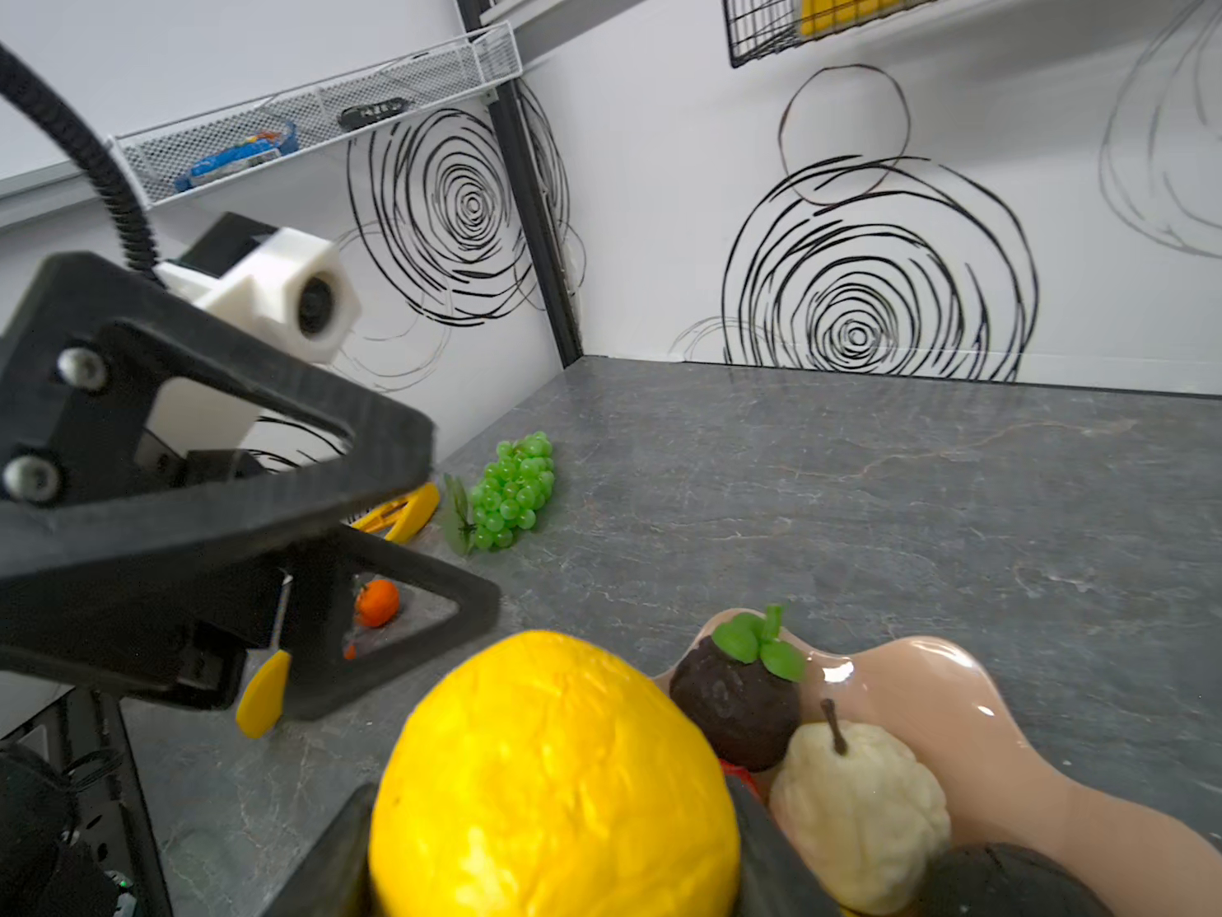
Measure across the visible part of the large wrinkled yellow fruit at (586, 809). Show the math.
True size ≈ 4.9 cm
Edge pixels: (374, 809), (734, 809)
Apparent size = 734 - 374 = 360 px
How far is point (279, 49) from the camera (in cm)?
58.2
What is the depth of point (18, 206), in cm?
46.1
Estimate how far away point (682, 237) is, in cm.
71.6
